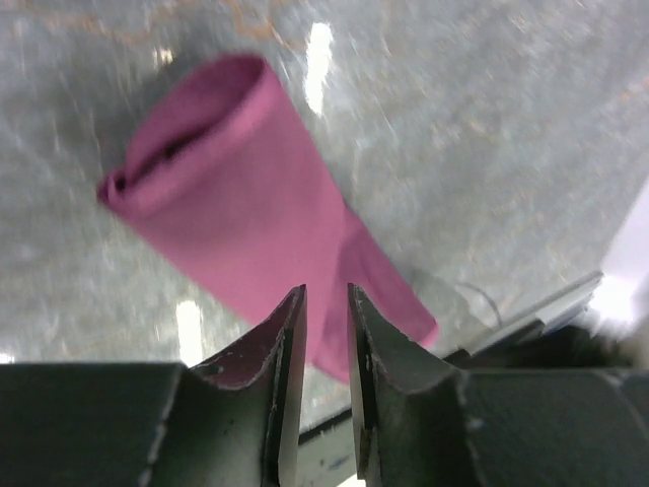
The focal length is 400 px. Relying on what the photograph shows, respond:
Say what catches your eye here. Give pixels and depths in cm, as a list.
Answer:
- case [255,203]: 18.4 cm

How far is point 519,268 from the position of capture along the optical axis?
441mm

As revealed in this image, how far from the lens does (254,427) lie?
6.3 centimetres

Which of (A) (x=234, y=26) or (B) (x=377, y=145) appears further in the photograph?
(B) (x=377, y=145)

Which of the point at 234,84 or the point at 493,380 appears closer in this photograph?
the point at 493,380

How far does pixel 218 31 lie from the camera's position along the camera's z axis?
149 mm

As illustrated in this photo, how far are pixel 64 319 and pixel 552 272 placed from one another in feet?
1.751

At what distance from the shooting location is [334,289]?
247 millimetres

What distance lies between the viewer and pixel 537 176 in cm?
35.9

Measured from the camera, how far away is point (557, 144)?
1.154 feet

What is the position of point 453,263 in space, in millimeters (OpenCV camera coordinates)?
(107, 16, 345)

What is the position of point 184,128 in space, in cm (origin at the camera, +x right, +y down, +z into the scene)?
(-5.7, -4.5, 15.4)

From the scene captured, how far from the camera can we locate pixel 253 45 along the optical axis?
15.9 cm

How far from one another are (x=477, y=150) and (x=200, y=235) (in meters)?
0.206

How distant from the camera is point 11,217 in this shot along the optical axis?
0.139 meters

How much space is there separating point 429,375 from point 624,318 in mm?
790

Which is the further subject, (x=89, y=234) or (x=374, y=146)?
(x=374, y=146)

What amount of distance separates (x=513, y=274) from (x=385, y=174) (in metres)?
0.272
